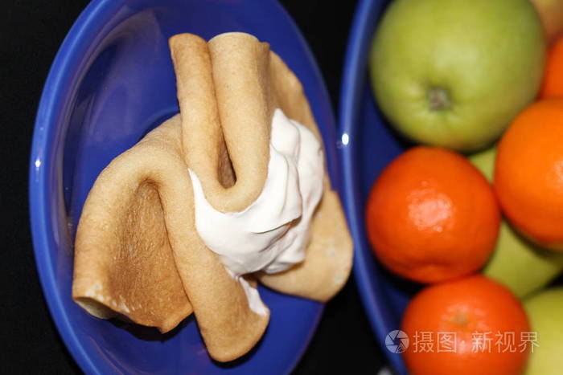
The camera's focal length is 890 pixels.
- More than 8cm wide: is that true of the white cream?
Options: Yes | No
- No
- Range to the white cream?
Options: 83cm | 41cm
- 41cm
